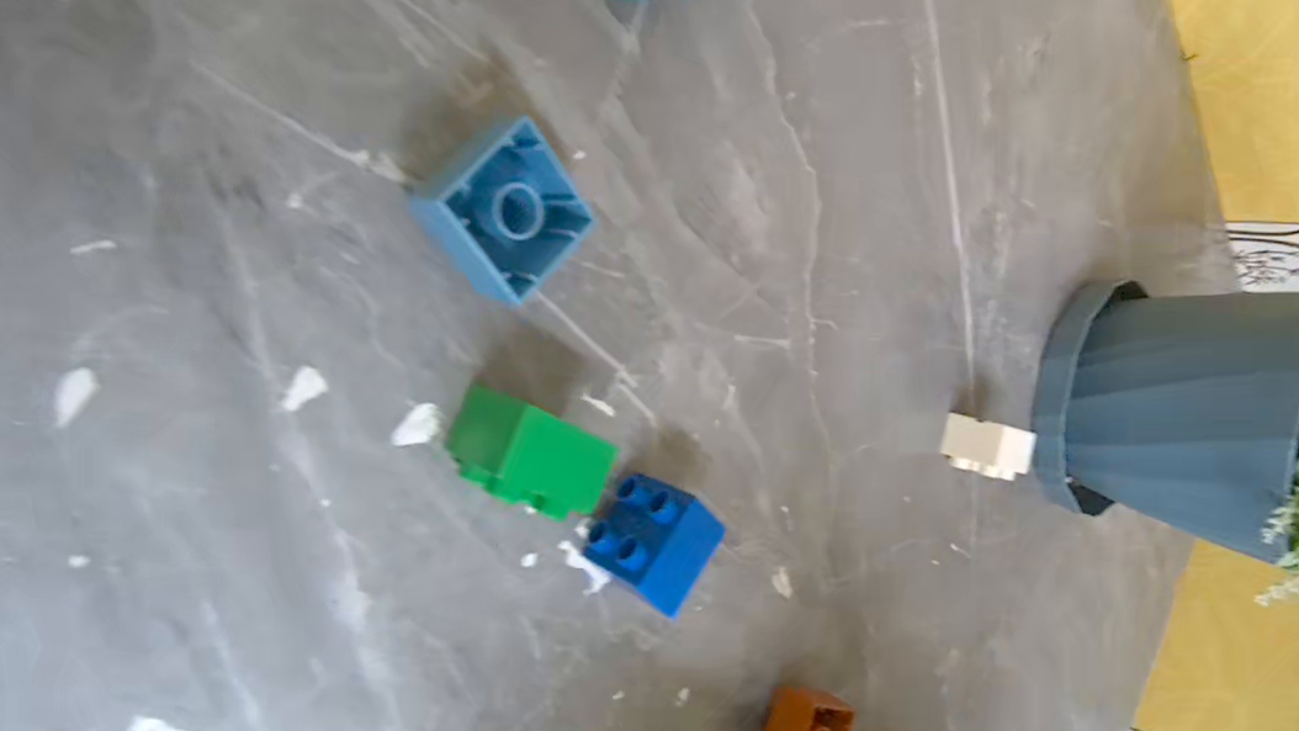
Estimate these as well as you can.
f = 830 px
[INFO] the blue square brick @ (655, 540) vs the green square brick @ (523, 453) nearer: green square brick
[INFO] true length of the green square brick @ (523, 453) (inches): 1.7
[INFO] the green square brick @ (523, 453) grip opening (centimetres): 2.4
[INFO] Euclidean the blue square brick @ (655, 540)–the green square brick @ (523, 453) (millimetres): 57
